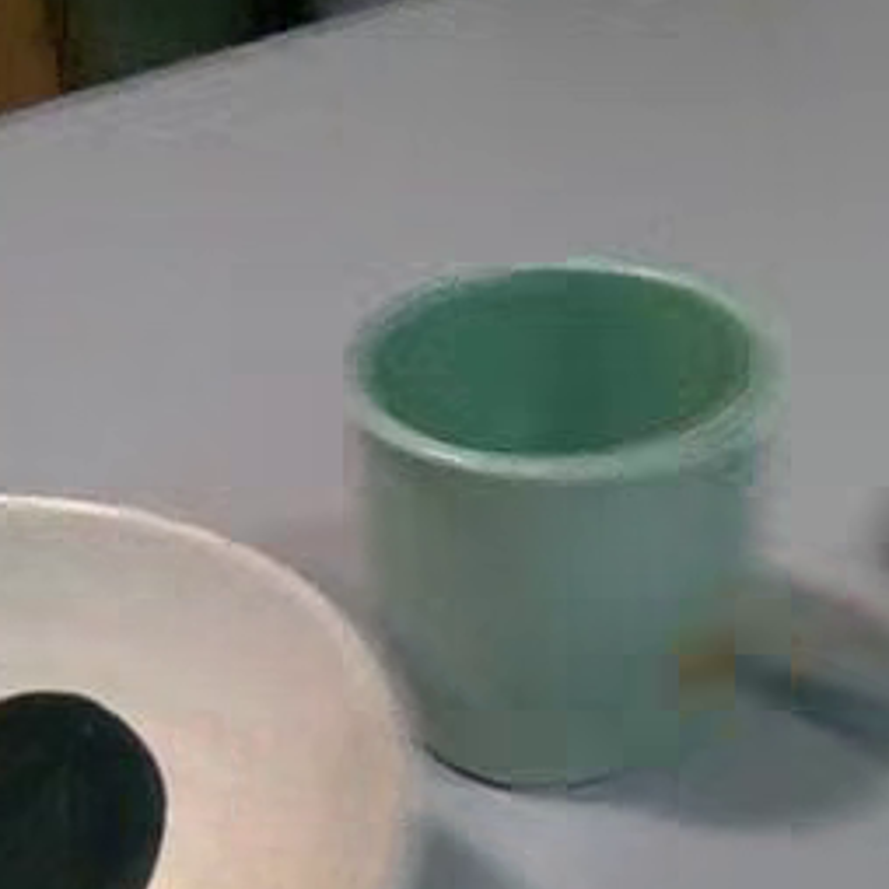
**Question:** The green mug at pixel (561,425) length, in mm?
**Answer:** 102 mm

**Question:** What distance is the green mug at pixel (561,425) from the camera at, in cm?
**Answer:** 30.5 cm

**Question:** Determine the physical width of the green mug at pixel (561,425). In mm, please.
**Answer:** 69 mm

